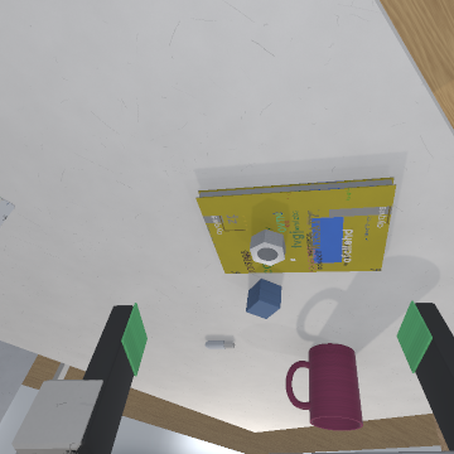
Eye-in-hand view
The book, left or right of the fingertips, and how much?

I'd say 0.043 m right.

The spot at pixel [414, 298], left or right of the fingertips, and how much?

I'd say 0.189 m right.

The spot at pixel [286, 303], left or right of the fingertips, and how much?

I'd say 0.039 m right.

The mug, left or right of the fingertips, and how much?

I'd say 0.102 m right.

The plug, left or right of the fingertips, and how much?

I'd say 0.059 m left.

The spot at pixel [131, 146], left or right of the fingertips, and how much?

I'd say 0.109 m left.

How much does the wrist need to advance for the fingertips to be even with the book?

About 0.164 m along the axis.

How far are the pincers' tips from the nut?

0.199 m in a straight line.

